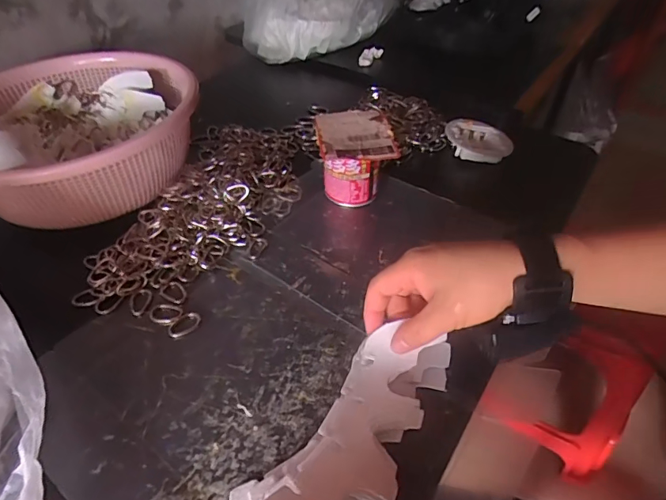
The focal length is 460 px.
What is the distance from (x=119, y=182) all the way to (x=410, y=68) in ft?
2.031

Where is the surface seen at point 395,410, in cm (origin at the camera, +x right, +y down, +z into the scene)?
(4.4, 11.4, 32.3)

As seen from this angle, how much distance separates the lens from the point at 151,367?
37.5cm

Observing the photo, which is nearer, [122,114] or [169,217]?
[169,217]

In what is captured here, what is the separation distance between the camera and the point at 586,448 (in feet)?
3.151

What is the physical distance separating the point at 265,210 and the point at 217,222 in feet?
0.199

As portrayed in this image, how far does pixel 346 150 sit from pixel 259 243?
0.437 ft

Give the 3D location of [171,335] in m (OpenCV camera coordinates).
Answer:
(-0.141, 0.075, 0.397)

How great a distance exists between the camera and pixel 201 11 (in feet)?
2.832

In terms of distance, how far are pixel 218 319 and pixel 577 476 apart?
0.991 m

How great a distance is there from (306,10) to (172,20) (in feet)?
0.805

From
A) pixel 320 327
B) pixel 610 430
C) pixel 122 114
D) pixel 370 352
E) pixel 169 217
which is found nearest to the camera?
pixel 370 352

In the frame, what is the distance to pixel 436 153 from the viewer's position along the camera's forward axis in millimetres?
610

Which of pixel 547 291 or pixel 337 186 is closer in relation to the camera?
pixel 547 291

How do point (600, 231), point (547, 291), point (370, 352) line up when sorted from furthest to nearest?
point (600, 231) > point (370, 352) > point (547, 291)

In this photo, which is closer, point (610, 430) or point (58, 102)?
point (58, 102)

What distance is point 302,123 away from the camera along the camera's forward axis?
2.139 ft

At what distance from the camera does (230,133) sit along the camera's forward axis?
0.621 meters

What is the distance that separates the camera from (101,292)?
428mm

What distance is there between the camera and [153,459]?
321mm

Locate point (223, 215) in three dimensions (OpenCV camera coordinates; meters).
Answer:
(-0.116, -0.036, 0.484)

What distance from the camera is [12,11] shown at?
23.99 inches

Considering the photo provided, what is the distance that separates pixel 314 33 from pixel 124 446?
2.283 feet
